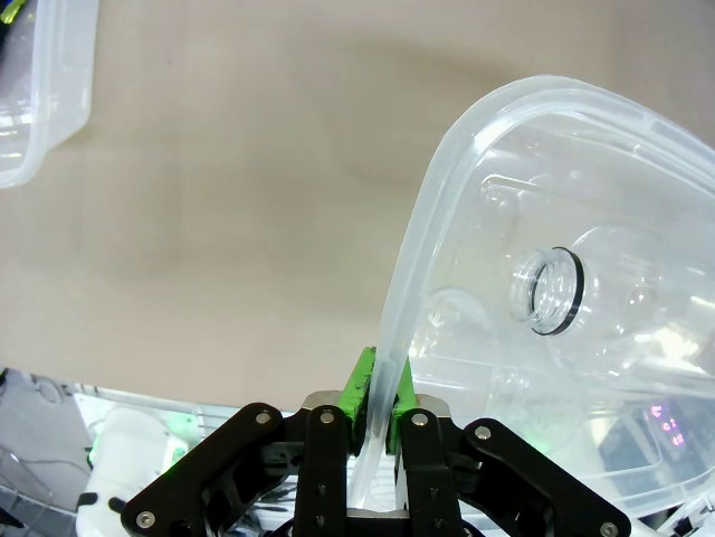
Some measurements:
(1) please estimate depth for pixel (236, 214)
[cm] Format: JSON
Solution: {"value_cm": 31.1}
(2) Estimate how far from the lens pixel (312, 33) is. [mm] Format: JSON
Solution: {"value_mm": 251}
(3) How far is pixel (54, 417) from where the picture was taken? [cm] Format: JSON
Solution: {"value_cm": 156.9}
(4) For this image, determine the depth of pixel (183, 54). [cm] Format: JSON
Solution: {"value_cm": 24.9}
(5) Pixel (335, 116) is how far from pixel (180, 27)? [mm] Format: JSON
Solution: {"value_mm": 138}
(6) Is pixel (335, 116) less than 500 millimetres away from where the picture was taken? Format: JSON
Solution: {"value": true}
